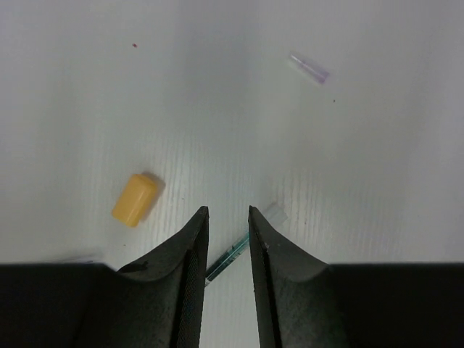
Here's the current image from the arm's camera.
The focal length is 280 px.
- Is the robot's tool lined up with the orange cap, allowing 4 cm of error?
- no
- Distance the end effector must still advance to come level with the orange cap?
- 5.3 cm
